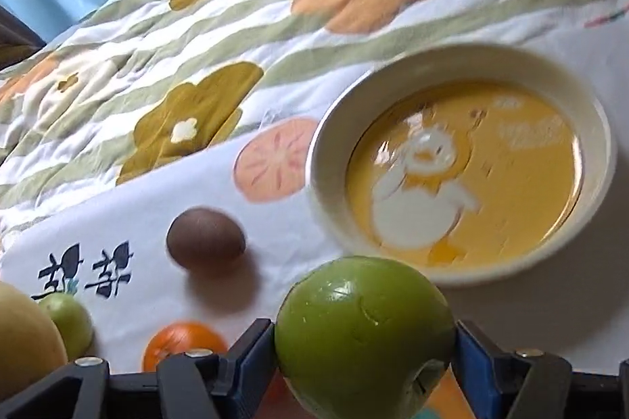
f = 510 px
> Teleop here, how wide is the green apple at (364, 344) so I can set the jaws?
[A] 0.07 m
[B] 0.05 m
[B]
